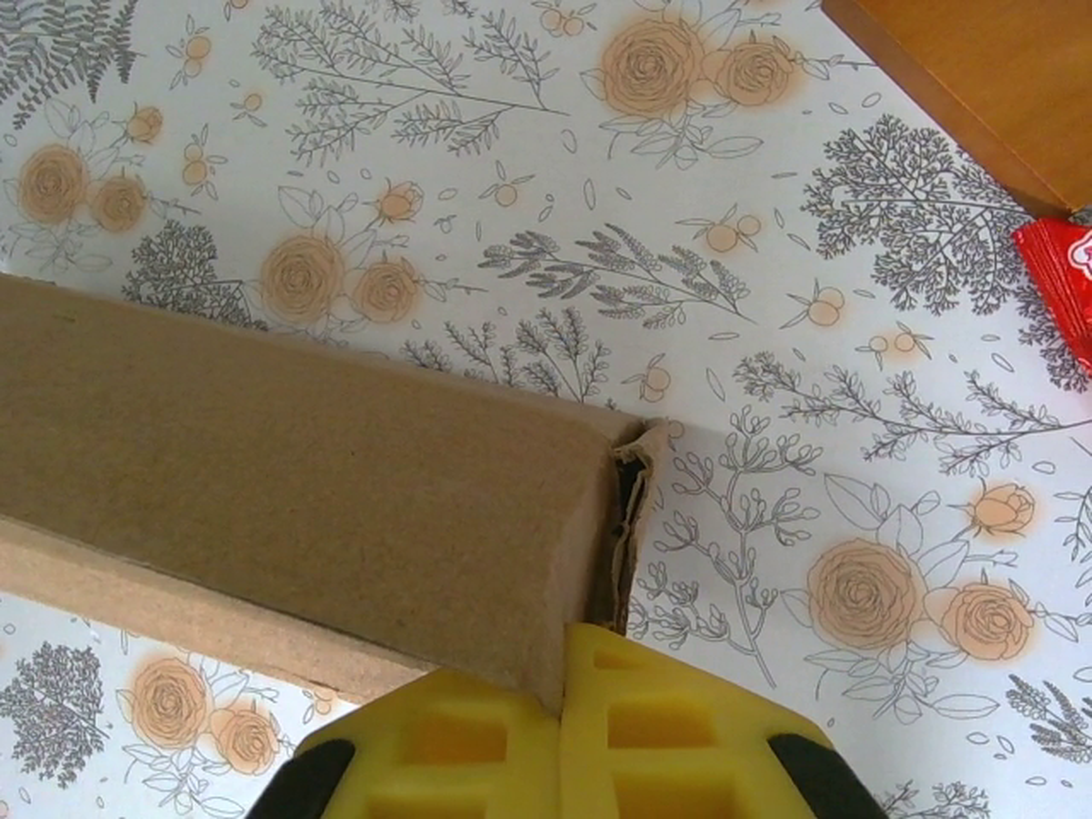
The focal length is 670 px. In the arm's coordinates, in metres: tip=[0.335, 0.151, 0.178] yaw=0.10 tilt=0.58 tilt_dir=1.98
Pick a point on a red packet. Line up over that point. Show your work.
Red packet: pixel (1062, 282)
Going straight down, the gripper lands at: (639, 546)
Error right in the picture ≈ 0.146 m
Error up in the picture ≈ 0.089 m
Picture right, in the arm's axes = (cos(yaw), sin(yaw)) = (cos(0.10), sin(0.10)) = (0.995, 0.100)
Picture up, in the arm's axes = (-sin(yaw), cos(yaw)) = (-0.100, 0.995)
Move = error right * picture right + error up * picture up = 0.146 * (0.995, 0.100) + 0.089 * (-0.100, 0.995) = (0.136, 0.103) m
Target = tip + move = (0.335, 0.151) + (0.136, 0.103) = (0.471, 0.254) m
Distance to move = sqrt(0.136^2 + 0.103^2) = 0.171 m
Already lined up (within 0.02 m)? 0.171 >= 0.02, so no
